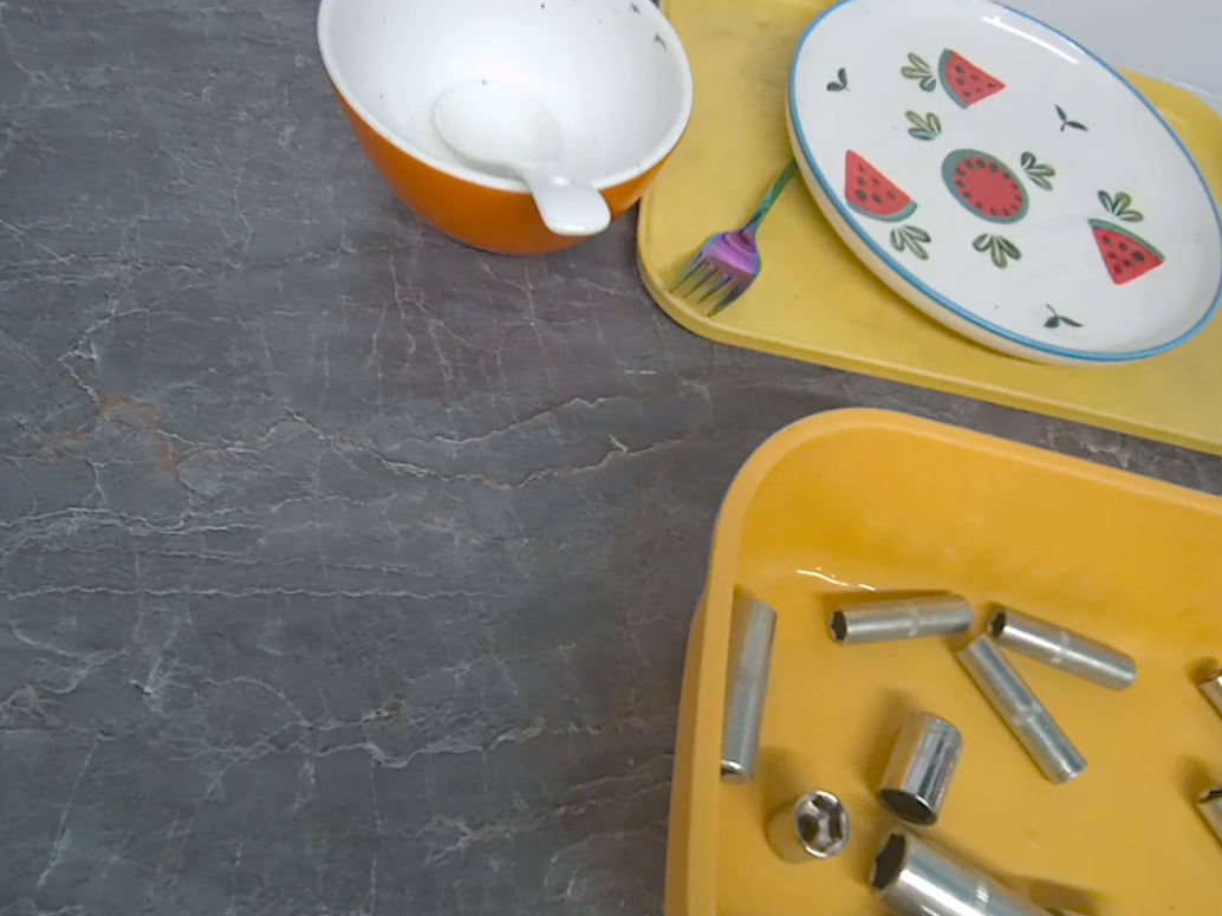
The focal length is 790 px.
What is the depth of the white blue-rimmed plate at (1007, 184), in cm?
32.5
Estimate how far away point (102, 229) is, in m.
0.258
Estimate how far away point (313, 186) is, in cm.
28.4
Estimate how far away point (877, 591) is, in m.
0.258
